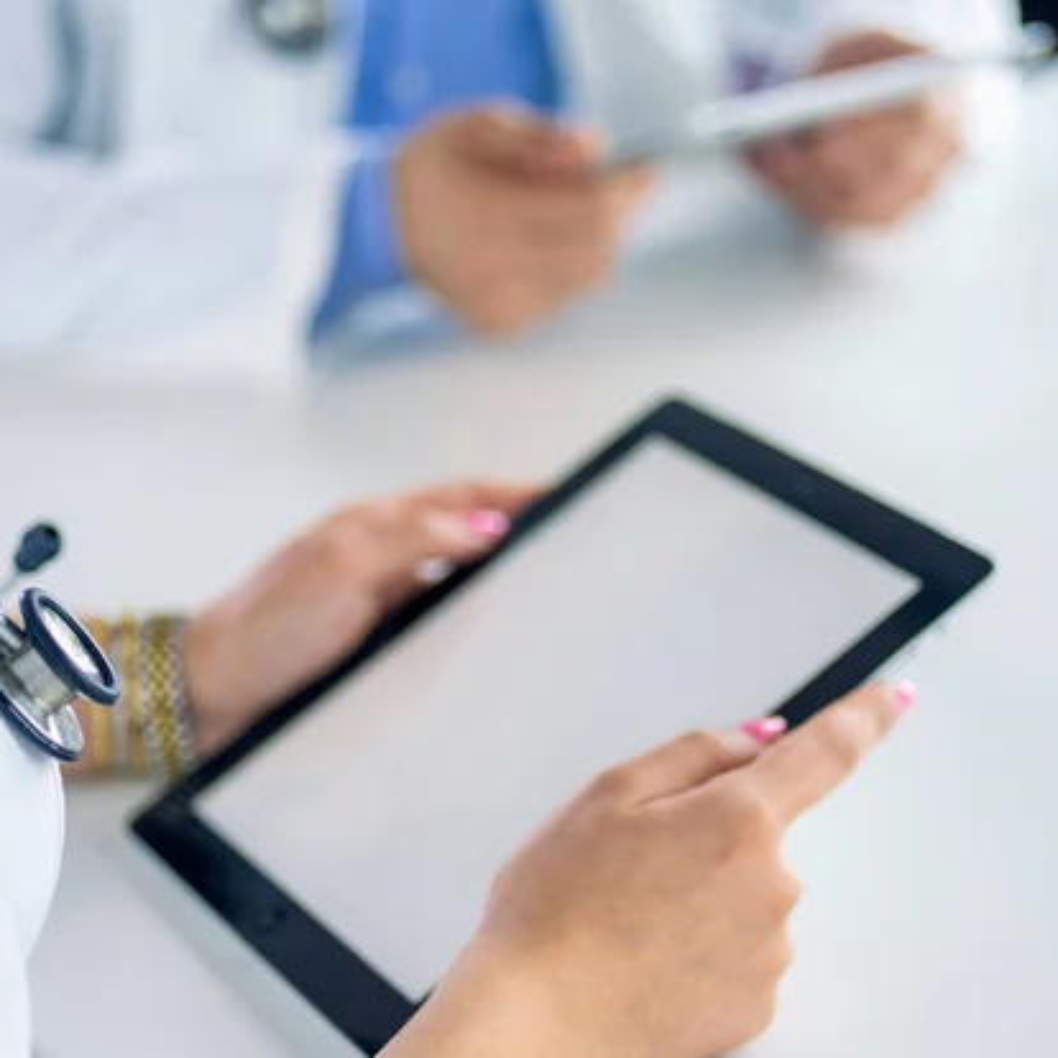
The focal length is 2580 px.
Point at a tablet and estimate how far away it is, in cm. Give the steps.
Location: (543, 701)
Edge pixels: (213, 908), (857, 494)
Size in the image = √((857 − 213)² + (908 − 494)²) = 766 px
True size ≈ 22.6 cm
Depth = focal length × true size ÷ size in the image = 2580 × 22.6 ÷ 766 = 76.1 cm
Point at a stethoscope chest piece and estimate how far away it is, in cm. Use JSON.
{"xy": [42, 673], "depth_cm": 63.8}
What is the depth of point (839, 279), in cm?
98.3
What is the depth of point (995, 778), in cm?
75.3
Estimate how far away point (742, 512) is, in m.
0.793
